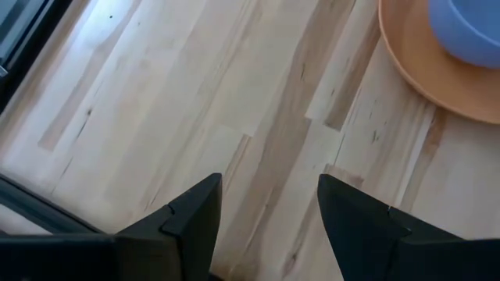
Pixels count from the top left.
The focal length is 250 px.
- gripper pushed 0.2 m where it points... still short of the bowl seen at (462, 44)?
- nope
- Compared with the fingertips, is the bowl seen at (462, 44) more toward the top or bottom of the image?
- top
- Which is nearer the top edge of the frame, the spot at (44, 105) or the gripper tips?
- the spot at (44, 105)
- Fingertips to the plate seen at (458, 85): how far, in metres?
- 0.308 m
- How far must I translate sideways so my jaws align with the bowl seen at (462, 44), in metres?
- 0.194 m to the right
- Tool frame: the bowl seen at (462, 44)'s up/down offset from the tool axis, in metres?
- 0.063 m up
